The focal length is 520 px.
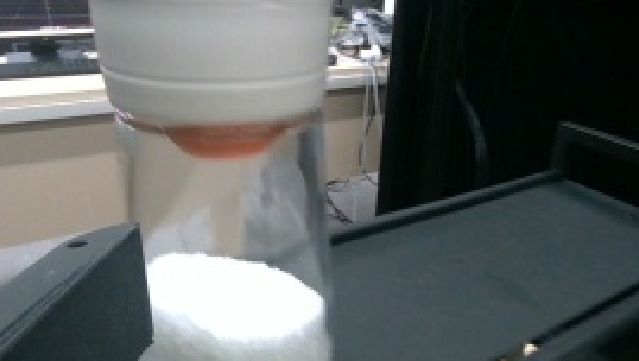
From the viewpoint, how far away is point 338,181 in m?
1.90

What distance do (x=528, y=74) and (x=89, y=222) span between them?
1242 millimetres

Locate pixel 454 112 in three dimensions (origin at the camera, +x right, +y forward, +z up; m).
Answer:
(0.360, 1.354, 0.179)

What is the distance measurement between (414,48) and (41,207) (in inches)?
41.36

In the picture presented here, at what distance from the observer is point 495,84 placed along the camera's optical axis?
1.36 meters

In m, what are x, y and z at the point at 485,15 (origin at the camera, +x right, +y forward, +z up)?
(0.431, 1.323, 0.426)

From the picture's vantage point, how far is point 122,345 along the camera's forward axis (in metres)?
0.08

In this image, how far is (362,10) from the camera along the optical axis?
2111mm

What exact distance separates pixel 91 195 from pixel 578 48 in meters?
1.30

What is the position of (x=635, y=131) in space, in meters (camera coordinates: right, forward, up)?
(0.672, 1.054, 0.104)

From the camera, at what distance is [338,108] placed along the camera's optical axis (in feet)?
5.78

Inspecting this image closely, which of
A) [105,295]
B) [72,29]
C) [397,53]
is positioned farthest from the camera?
[72,29]

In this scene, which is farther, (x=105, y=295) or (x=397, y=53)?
(x=397, y=53)

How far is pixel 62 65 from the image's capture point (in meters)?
1.67

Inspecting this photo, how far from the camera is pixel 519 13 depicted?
4.147 feet

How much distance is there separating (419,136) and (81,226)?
963mm

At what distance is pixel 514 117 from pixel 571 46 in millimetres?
228

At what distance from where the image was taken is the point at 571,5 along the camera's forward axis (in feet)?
3.78

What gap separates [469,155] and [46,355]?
1.39m

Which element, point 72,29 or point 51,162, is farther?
point 72,29

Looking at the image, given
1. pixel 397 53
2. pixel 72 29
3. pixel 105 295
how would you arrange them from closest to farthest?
pixel 105 295 < pixel 397 53 < pixel 72 29

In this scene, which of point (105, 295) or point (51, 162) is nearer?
point (105, 295)

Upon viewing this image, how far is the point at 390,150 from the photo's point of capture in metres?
1.41
